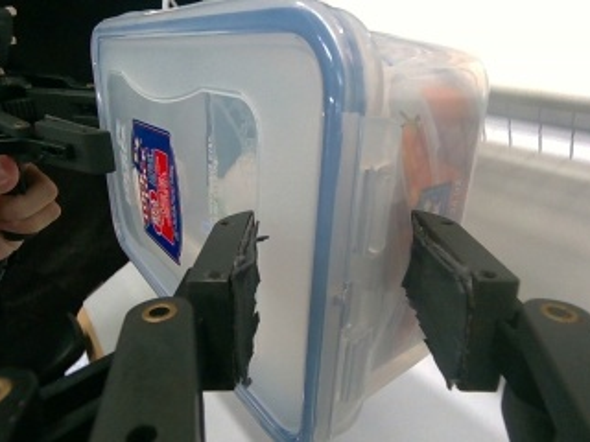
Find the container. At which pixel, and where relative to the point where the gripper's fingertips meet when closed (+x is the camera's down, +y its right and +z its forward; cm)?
(277, 185), offset (-1.5, -1.4, -1.2)

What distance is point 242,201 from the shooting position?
128mm

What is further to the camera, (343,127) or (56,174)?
(56,174)

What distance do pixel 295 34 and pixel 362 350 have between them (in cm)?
7.9

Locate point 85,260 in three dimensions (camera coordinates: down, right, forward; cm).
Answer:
(12.4, -65.2, 124.9)

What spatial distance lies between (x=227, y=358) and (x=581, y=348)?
0.057 metres

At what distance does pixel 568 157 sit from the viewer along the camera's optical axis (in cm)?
32.3

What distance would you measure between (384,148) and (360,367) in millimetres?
60

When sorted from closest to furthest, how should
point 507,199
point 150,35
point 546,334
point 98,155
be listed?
point 546,334 < point 150,35 < point 98,155 < point 507,199

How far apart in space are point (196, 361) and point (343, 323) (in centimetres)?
4.8

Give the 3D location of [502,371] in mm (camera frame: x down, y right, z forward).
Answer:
(27, 37, 70)

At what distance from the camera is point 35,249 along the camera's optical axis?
1.152 meters

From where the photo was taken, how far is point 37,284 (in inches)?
46.45

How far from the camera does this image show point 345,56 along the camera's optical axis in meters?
0.078

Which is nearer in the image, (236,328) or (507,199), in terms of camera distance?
(236,328)

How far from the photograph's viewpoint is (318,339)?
9.4cm

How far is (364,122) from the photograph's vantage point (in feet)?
0.268

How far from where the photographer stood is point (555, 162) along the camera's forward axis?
324 mm
